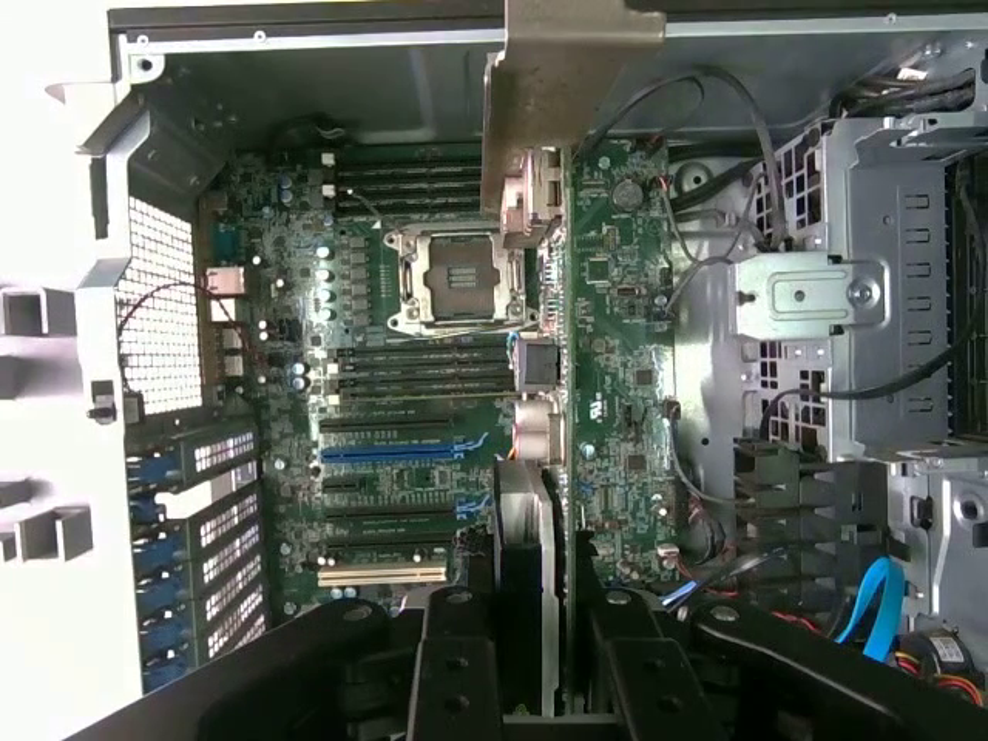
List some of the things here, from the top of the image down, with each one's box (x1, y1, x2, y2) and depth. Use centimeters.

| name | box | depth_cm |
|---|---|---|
| black cable | [573, 74, 705, 162] | 39.1 |
| black cable | [667, 139, 761, 164] | 42.0 |
| green circuit board | [568, 140, 682, 584] | 41.4 |
| green circuit board | [213, 145, 514, 619] | 41.3 |
| black cable | [670, 157, 761, 213] | 42.0 |
| metal bracket | [733, 252, 888, 340] | 33.6 |
| black memory slot | [320, 417, 455, 434] | 41.0 |
| blue expansion slot | [321, 434, 488, 463] | 41.2 |
| blue expansion slot | [128, 454, 181, 485] | 28.4 |
| blue expansion slot | [133, 534, 184, 577] | 29.2 |
| blue expansion slot | [137, 571, 188, 618] | 29.2 |
| blue expansion slot | [140, 618, 190, 656] | 30.0 |
| blue expansion slot | [144, 656, 188, 693] | 29.3 |

